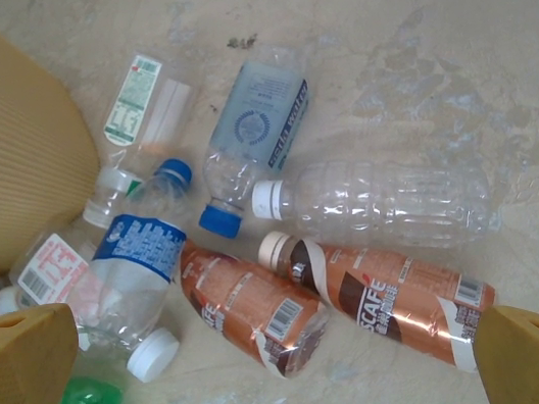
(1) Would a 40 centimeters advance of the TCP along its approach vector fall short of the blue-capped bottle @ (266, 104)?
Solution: no
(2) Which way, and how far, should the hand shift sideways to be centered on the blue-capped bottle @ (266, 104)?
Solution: The arm's lateral step to align the jaws with the blue-capped bottle @ (266, 104) is 0.8 centimeters to the left.
